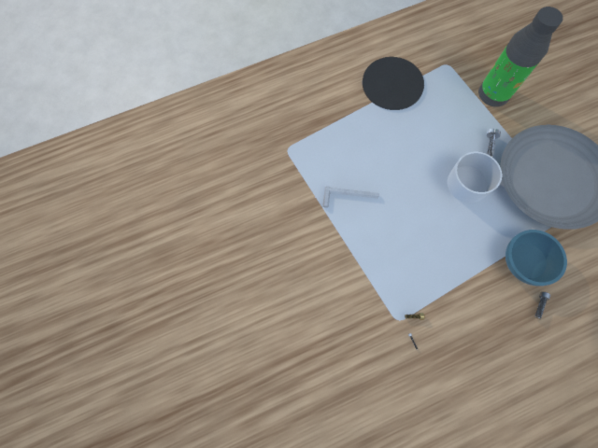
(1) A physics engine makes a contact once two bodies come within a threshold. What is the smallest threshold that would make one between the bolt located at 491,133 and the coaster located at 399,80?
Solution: 11.2 centimetres.
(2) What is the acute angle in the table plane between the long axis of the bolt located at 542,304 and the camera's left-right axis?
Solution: 63°.
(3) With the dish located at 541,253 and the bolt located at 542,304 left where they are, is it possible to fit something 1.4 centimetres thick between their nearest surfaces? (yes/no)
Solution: No.
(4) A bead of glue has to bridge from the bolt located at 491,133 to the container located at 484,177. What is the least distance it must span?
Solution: 1.6 centimetres.
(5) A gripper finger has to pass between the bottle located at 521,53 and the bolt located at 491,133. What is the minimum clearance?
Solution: 5.1 centimetres.
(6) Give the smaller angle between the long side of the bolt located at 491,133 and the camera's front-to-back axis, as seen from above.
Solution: 19°.
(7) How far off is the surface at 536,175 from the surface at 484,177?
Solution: 7.5 centimetres.
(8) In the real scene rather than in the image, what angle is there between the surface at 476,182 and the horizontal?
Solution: 0°.
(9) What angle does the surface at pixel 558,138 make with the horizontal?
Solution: 32°.
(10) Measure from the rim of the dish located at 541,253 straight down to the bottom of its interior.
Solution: 2.3 centimetres.
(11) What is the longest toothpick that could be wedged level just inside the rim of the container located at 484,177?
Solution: 5.8 centimetres.
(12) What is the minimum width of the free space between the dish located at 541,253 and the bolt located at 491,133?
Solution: 11.6 centimetres.
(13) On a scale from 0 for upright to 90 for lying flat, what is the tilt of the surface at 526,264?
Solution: 90°.
